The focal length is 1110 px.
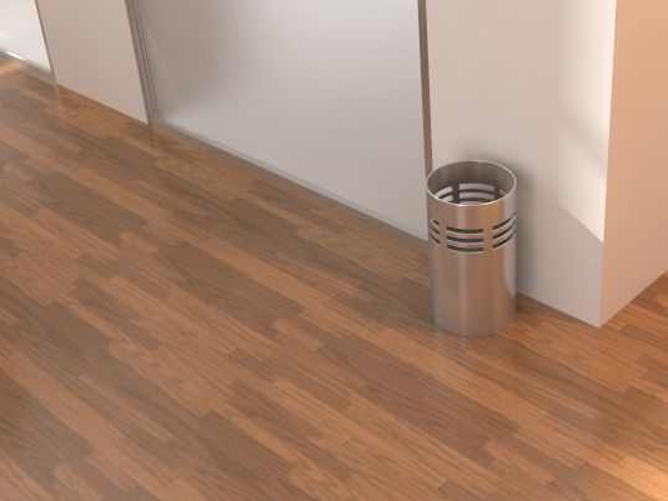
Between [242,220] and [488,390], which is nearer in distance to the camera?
[488,390]

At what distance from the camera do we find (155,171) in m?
4.22

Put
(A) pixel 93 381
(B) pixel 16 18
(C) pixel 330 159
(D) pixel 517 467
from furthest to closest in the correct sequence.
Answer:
1. (B) pixel 16 18
2. (C) pixel 330 159
3. (A) pixel 93 381
4. (D) pixel 517 467

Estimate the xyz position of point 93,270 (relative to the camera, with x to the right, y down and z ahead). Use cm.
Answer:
(-81, 7, 369)

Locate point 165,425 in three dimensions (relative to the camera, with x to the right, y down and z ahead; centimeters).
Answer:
(-46, 48, 304)

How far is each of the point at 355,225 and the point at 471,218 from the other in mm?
826

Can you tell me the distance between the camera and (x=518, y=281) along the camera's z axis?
3.39 m

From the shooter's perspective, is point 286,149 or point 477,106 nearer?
point 477,106

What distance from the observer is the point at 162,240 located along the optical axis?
381 centimetres

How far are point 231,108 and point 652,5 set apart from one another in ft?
5.71

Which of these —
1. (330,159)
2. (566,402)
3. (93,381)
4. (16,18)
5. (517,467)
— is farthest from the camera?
(16,18)

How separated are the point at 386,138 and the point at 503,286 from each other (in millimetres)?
665

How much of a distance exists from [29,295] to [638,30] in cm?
206

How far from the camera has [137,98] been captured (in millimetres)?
4522

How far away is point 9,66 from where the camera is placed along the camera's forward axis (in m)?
5.19

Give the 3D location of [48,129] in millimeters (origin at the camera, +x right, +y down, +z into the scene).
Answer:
(-1210, -512, 4601)

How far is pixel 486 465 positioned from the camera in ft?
9.31

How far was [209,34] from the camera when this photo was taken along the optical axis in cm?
398

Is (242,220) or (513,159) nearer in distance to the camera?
(513,159)

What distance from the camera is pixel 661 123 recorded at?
10.1ft

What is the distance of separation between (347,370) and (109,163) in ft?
5.30

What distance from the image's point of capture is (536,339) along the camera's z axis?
127 inches

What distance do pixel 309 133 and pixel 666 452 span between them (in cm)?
162
